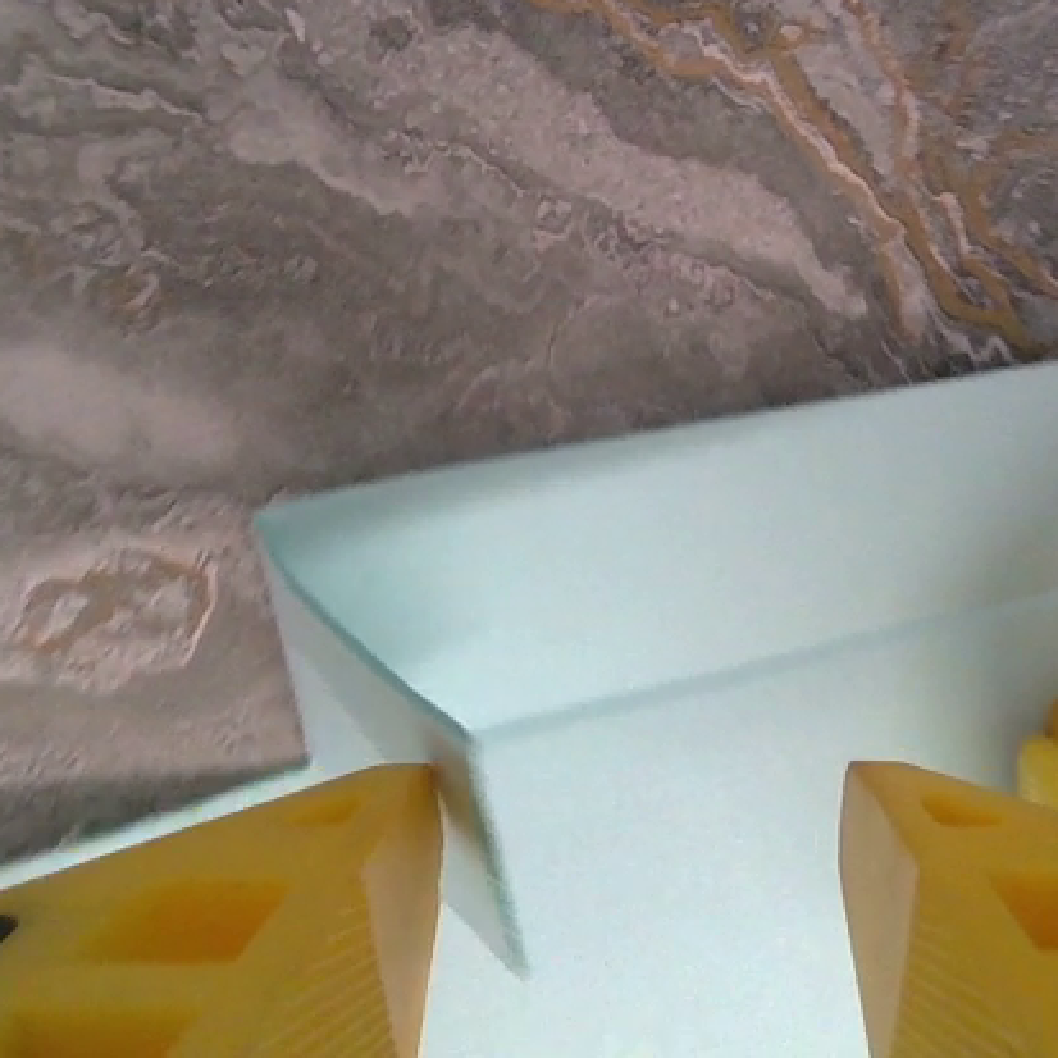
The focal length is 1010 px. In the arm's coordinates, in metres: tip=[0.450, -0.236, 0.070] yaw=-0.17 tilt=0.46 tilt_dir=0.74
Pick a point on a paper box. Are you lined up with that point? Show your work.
Paper box: at (644, 641)
Where the gripper would land: (541, 674)
Offset right in the picture ~ 0.015 m
Offset up in the picture ~ 0.004 m
Picture right, in the arm's axes = (cos(yaw), sin(yaw)) = (cos(-0.17), sin(-0.17)) = (0.986, -0.169)
Picture up, in the arm's axes = (-sin(yaw), cos(yaw)) = (0.169, 0.986)
Move = offset right * picture right + offset up * picture up = 0.015 * (0.986, -0.169) + 0.004 * (0.169, 0.986) = (0.015, 0.001) m
Goal = tip + move = (0.450, -0.236) + (0.015, 0.001) = (0.465, -0.235) m
Length of the move = sqrt(0.015**2 + 0.001**2) = 0.015 m
Lined up (within 0.02 m)? 0.015 < 0.02, so yes
